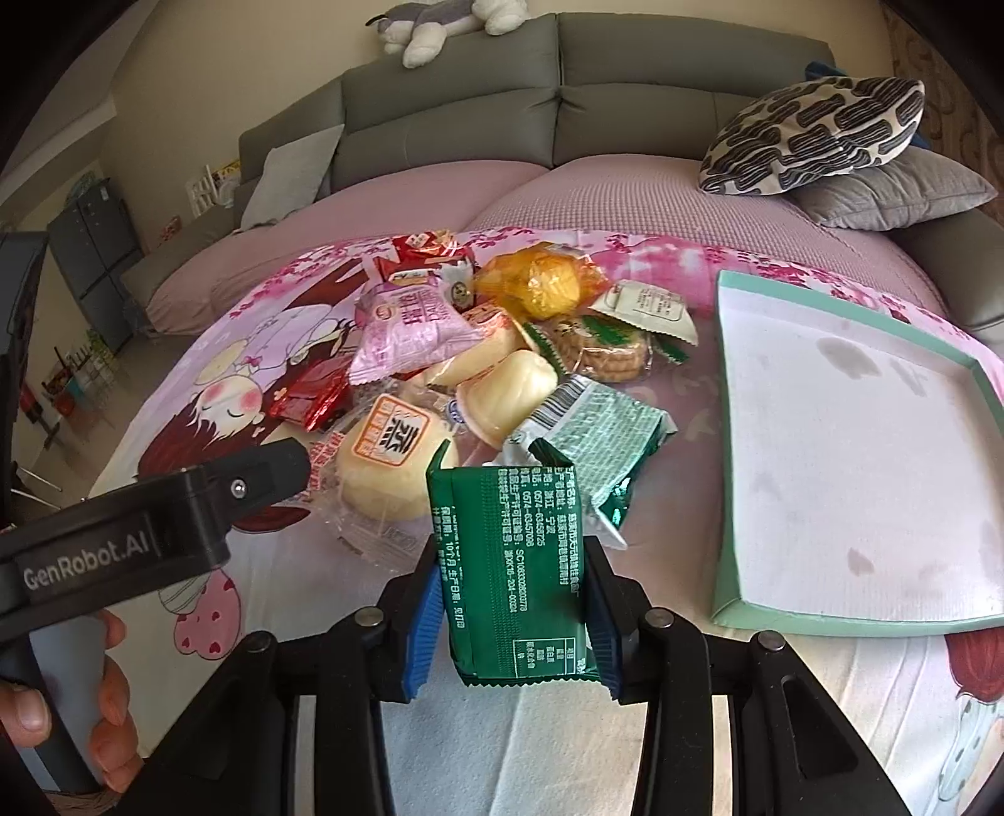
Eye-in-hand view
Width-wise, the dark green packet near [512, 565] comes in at 1.5 in.
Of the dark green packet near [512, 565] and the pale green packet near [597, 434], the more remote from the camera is the pale green packet.
